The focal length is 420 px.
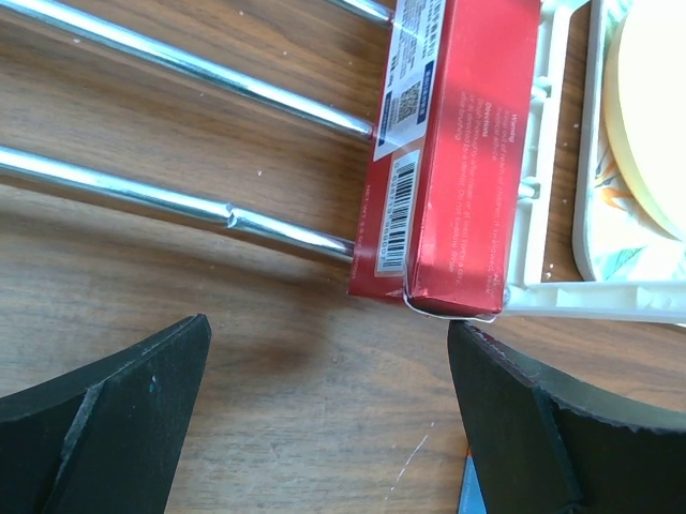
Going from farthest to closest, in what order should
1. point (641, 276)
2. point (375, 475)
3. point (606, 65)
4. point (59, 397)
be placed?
point (641, 276), point (606, 65), point (375, 475), point (59, 397)

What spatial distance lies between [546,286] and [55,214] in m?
0.208

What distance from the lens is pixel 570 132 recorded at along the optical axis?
0.904ft

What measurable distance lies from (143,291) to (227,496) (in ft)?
0.307

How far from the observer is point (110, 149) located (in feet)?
0.554

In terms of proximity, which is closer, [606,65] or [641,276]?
[606,65]

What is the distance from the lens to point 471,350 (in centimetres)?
12.2

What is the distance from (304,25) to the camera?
0.207 metres

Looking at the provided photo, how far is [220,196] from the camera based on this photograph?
18.5cm

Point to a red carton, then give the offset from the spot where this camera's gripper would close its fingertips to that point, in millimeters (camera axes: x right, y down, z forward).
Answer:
(472, 161), offset (50, -59, -5)

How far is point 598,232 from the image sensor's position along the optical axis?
273mm

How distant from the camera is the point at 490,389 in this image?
0.106 m

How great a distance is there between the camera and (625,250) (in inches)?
11.09

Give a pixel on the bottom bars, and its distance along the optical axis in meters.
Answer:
(162, 197), 0.160 meters

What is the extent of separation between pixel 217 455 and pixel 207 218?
0.331 ft

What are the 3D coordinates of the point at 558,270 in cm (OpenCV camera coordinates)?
(13.2, 0.6, 26.2)

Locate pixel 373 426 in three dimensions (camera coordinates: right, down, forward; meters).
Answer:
(0.012, 0.082, 0.204)

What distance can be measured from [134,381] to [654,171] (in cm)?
31.2

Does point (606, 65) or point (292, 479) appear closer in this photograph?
point (292, 479)
